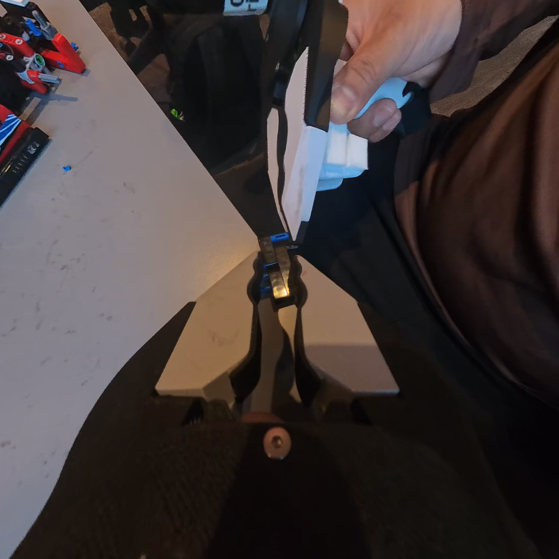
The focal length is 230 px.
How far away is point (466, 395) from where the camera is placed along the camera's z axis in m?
0.212

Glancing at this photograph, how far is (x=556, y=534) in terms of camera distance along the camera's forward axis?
18.5 centimetres

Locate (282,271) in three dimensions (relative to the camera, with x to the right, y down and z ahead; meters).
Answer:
(0.002, -0.005, 0.146)

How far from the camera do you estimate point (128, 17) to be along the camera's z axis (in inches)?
35.39

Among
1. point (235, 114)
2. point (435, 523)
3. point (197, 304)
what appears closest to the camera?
point (435, 523)

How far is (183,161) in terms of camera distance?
178 millimetres

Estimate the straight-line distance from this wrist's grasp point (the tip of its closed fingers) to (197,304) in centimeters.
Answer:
7.2

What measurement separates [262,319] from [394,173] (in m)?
0.229

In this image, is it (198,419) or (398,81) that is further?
(398,81)

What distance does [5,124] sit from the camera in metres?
0.170

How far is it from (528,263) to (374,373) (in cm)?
16.6

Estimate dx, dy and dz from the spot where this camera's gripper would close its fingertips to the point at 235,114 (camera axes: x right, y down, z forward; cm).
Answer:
(-14.6, -53.7, 63.4)

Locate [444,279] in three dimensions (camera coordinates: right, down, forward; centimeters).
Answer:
(14.4, 0.0, 20.5)

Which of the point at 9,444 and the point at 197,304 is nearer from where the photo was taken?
the point at 197,304

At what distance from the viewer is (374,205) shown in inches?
10.07

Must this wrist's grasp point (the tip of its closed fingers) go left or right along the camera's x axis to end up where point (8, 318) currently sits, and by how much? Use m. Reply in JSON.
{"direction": "left", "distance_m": 0.179}

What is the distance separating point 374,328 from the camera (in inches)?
3.26

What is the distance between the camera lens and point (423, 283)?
0.744 ft

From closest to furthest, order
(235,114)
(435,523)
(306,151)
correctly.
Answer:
(435,523)
(306,151)
(235,114)

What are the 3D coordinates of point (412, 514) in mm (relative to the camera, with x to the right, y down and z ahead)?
(23, 41, 41)

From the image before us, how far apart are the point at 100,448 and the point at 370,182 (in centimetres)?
28.9

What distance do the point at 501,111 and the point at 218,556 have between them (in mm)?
282

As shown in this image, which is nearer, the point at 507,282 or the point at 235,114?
the point at 507,282

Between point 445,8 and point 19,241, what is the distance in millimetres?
309

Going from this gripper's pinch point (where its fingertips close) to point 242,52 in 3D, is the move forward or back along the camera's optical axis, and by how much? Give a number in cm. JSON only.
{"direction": "forward", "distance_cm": 48.4}

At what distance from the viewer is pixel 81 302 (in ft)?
0.510

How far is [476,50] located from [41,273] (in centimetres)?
32.6
